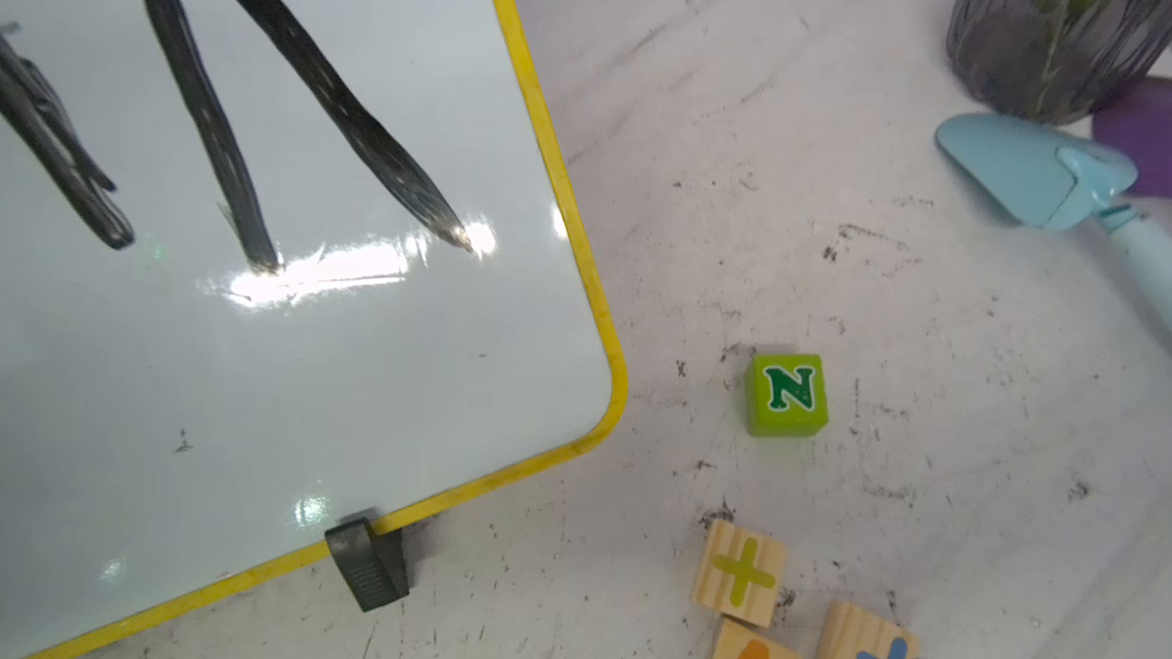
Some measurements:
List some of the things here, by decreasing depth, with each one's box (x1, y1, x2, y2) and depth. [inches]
- green letter block: [747, 355, 828, 436], 8.2 in
- wooden letter block: [693, 520, 786, 627], 7.5 in

